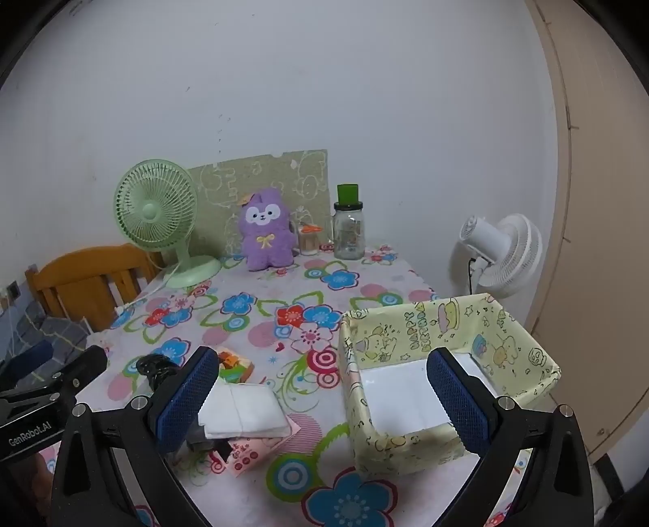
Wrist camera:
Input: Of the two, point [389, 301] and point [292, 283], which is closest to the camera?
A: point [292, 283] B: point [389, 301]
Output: B
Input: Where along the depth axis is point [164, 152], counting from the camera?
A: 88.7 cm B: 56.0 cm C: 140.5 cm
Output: B
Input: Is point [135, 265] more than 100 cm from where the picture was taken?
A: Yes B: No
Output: B
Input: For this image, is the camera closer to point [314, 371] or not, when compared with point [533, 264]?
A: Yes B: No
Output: A
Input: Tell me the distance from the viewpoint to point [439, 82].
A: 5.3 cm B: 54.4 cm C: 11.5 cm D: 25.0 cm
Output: B
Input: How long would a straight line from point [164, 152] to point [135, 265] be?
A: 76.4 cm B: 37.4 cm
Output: B
